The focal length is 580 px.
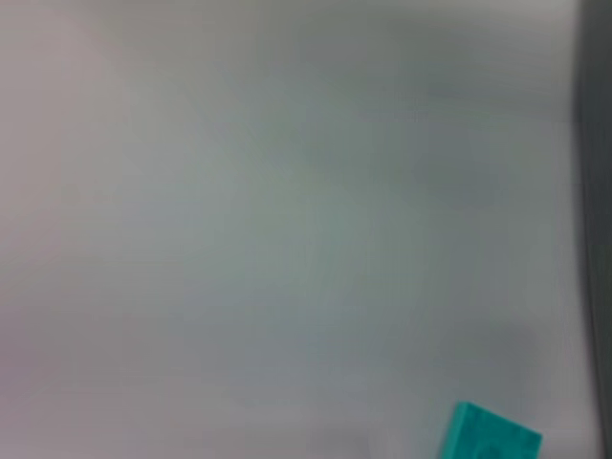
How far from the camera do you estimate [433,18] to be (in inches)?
10.99

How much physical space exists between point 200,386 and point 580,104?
0.691 feet

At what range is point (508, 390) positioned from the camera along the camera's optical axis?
0.763 ft

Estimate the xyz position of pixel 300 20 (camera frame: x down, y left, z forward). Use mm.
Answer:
(-96, 5, 265)

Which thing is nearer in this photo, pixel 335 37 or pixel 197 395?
pixel 197 395

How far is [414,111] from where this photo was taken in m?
0.262

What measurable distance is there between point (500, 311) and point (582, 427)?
0.055 meters

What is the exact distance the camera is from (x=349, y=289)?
0.234 meters

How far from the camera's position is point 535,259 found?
252 millimetres

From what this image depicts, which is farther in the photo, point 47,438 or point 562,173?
point 562,173

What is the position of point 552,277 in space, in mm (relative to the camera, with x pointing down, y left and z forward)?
(20, -103, 250)

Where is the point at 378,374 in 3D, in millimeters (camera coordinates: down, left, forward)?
(56, -26, 225)

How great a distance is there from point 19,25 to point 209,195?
4.19 inches

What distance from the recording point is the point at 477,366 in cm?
23.3

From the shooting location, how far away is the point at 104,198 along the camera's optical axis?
0.227 m

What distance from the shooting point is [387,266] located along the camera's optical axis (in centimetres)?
23.9

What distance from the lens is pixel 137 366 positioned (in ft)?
0.694

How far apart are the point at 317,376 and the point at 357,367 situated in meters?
0.016

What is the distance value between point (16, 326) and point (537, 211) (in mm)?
216

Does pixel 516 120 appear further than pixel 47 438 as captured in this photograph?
Yes

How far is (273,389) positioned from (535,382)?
0.106 m
